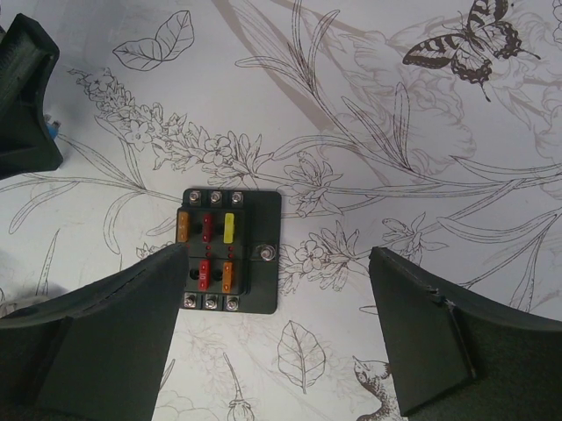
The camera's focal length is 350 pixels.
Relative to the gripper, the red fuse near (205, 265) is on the left.
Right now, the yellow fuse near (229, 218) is 77 millimeters from the gripper tips.
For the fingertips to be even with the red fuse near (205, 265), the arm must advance 33 millimeters.
